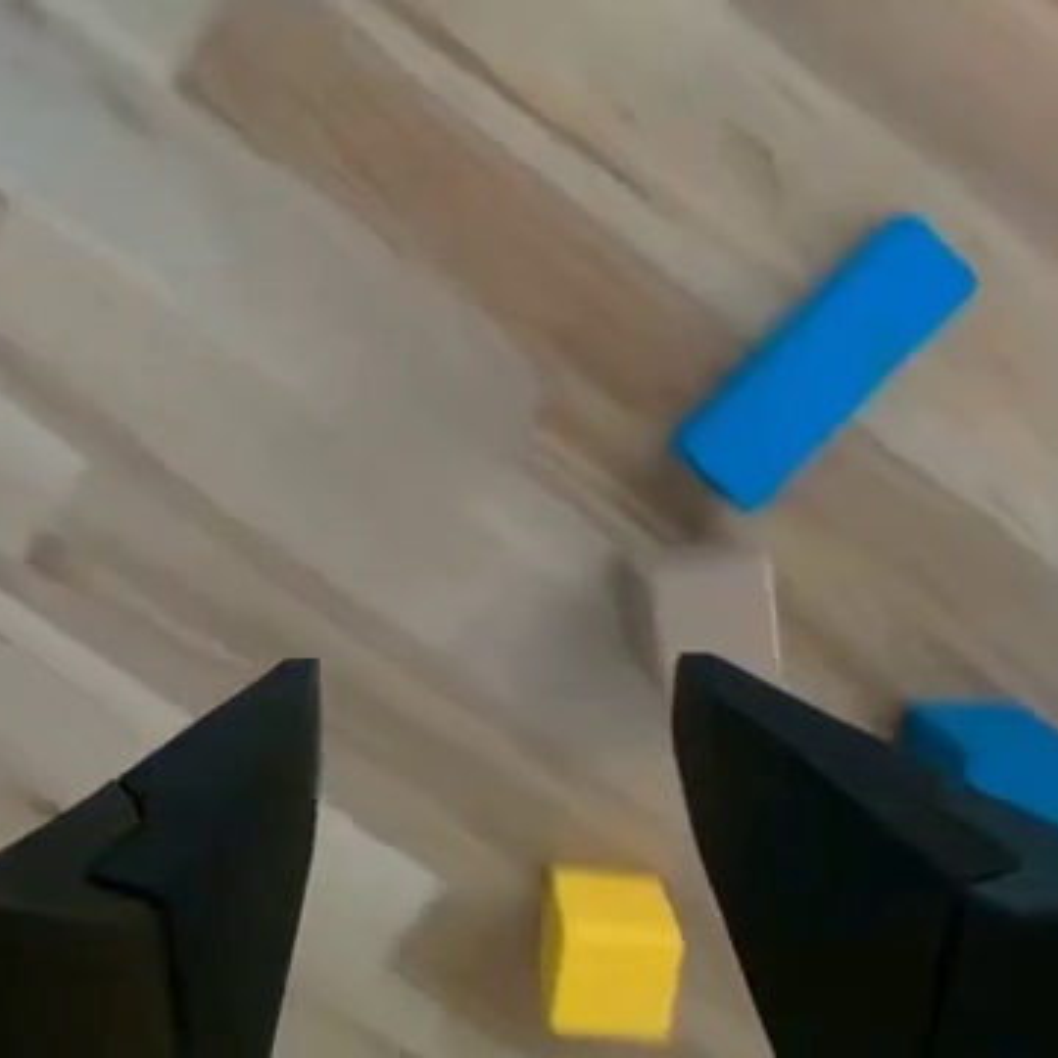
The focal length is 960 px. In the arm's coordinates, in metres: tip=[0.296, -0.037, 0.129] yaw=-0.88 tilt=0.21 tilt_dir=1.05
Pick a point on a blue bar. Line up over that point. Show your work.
Blue bar: pixel (827, 357)
Going straight down, the gripper lands at: (500, 515)
Gap right in the picture ≈ 0.076 m
Gap up in the picture ≈ 0.041 m
Picture right, in the arm's axes = (cos(yaw), sin(yaw)) = (cos(-0.88), sin(-0.88)) = (0.637, -0.771)
Picture up, in the arm's axes = (-sin(yaw), cos(yaw)) = (0.771, 0.637)
Move = gap right × picture right + gap up × picture up = 0.076 × (0.637, -0.771) + 0.041 × (0.771, 0.637) = (0.080, -0.032) m
Target = tip + move = (0.296, -0.037) + (0.080, -0.032) = (0.376, -0.069) m
Distance to move = √(0.080² + (-0.032)²) = 0.086 m
Lined up already (within 0.02 m)? 0.086 ≥ 0.02, so no
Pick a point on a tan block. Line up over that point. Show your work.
Tan block: pixel (712, 615)
Going straight down, the gripper lands at: (500, 515)
Gap right in the picture ≈ 0.049 m
Gap up in the picture ≈ -0.019 m
Picture right, in the arm's axes = (cos(yaw), sin(yaw)) = (cos(-0.88), sin(-0.88)) = (0.637, -0.771)
Picture up, in the arm's axes = (-sin(yaw), cos(yaw)) = (0.771, 0.637)
Move = gap right × picture right + gap up × picture up = 0.049 × (0.637, -0.771) + (-0.019) × (0.771, 0.637) = (0.017, -0.050) m
Target = tip + move = (0.296, -0.037) + (0.017, -0.050) = (0.313, -0.087) m
Distance to move = √(0.017² + (-0.050)²) = 0.053 m
Lined up already (within 0.02 m)? 0.053 ≥ 0.02, so no
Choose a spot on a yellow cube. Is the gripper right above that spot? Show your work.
Yellow cube: pixel (609, 947)
Going straight down, the gripper lands at: (500, 515)
Gap right in the picture ≈ 0.029 m
Gap up in the picture ≈ -0.103 m
Picture right, in the arm's axes = (cos(yaw), sin(yaw)) = (cos(-0.88), sin(-0.88)) = (0.637, -0.771)
Picture up, in the arm's axes = (-sin(yaw), cos(yaw)) = (0.771, 0.637)
Move = gap right × picture right + gap up × picture up = 0.029 × (0.637, -0.771) + (-0.103) × (0.771, 0.637) = (-0.061, -0.088) m
Target = tip + move = (0.296, -0.037) + (-0.061, -0.088) = (0.235, -0.125) m
Distance to move = √((-0.061)² + (-0.088)²) = 0.107 m
Lined up (within 0.02 m)? 0.107 ≥ 0.02, so no
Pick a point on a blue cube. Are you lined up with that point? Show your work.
Blue cube: pixel (991, 762)
Going straight down, the gripper lands at: (500, 515)
Gap right in the picture ≈ 0.117 m
Gap up in the picture ≈ -0.054 m
Picture right, in the arm's axes = (cos(yaw), sin(yaw)) = (cos(-0.88), sin(-0.88)) = (0.637, -0.771)
Picture up, in the arm's axes = (-sin(yaw), cos(yaw)) = (0.771, 0.637)
Move = gap right × picture right + gap up × picture up = 0.117 × (0.637, -0.771) + (-0.054) × (0.771, 0.637) = (0.033, -0.125) m
Target = tip + move = (0.296, -0.037) + (0.033, -0.125) = (0.329, -0.162) m
Distance to move = √(0.033² + (-0.125)²) = 0.129 m
Lined up (within 0.02 m)? 0.129 ≥ 0.02, so no
